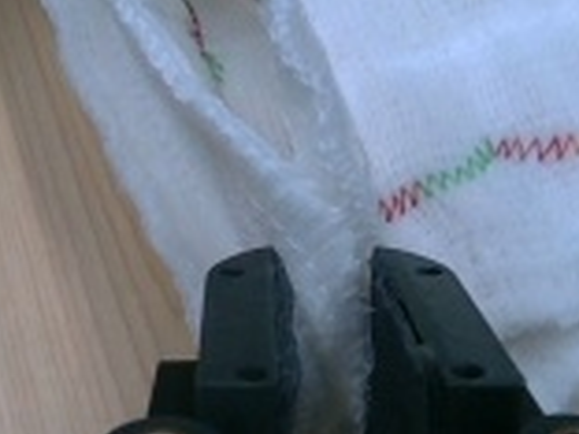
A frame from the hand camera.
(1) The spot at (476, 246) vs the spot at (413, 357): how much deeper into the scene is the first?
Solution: 4.7cm
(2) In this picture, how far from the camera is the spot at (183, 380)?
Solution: 8.3cm
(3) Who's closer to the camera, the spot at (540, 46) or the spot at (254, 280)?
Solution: the spot at (254, 280)
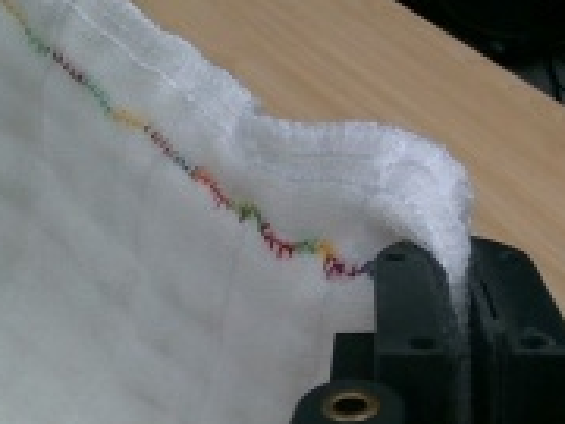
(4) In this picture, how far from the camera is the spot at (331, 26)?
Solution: 52.9cm
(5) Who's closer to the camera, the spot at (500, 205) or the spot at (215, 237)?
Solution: the spot at (215, 237)
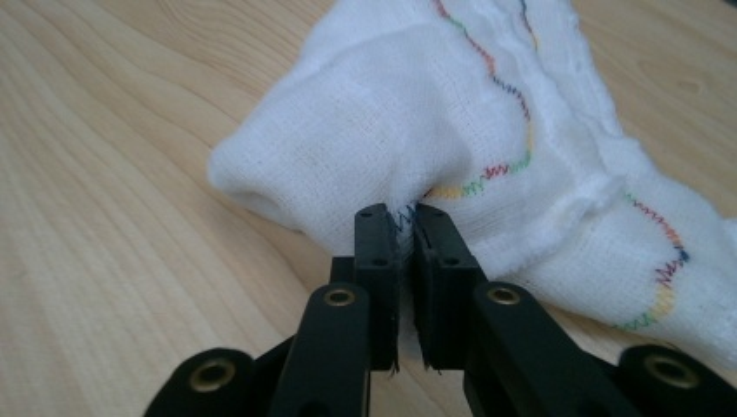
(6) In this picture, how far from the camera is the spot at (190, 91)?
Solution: 16.3cm
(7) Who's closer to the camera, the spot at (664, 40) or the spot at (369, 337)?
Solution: the spot at (369, 337)
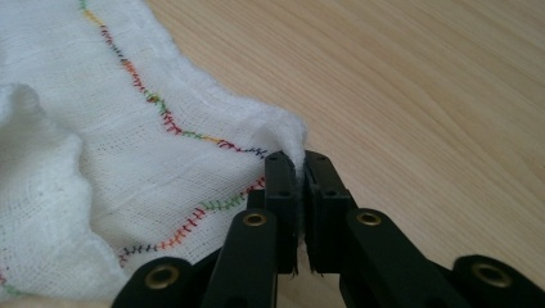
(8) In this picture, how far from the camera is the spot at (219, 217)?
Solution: 9.7cm
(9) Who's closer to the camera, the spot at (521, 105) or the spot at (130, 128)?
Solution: the spot at (130, 128)
